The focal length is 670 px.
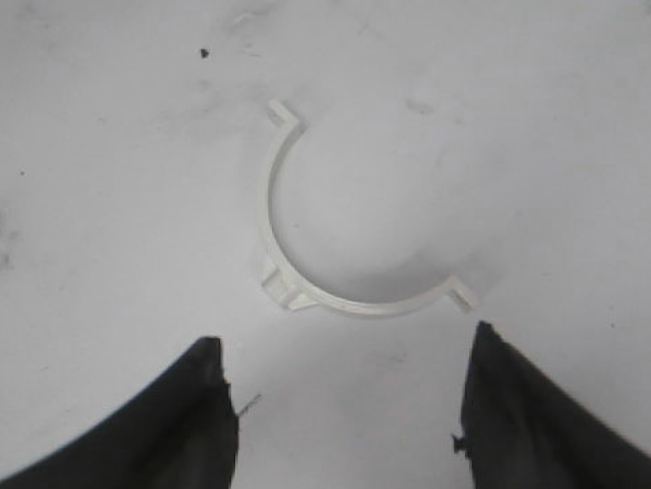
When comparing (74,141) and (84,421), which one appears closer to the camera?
(84,421)

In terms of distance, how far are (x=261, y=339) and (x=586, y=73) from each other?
0.749 feet

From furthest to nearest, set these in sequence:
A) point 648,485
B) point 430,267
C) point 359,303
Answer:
point 430,267
point 359,303
point 648,485

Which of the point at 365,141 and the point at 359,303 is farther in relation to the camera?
the point at 365,141

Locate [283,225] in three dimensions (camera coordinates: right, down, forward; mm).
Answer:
(-22, -10, 351)

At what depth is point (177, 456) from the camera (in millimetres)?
89

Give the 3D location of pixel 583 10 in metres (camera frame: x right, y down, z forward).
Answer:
(0.146, -0.132, 0.373)

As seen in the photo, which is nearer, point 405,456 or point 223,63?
point 405,456

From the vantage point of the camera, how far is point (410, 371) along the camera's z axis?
0.337 m

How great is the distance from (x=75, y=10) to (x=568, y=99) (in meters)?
0.274

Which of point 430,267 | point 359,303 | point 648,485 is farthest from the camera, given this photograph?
point 430,267

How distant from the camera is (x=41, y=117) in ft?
1.186

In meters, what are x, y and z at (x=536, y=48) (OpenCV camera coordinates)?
(0.118, -0.109, 0.369)

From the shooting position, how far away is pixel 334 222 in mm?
351

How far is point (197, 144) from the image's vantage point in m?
0.359

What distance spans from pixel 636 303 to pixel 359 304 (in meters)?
0.146

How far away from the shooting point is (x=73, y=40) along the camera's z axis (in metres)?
0.369

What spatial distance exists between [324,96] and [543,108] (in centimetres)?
12.0

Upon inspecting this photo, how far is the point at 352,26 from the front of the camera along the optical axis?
0.372 meters

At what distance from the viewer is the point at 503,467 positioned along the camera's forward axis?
101 mm

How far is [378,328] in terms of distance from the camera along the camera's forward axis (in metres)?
0.341

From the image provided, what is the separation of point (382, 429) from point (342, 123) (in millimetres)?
160

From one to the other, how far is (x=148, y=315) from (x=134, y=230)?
0.146ft
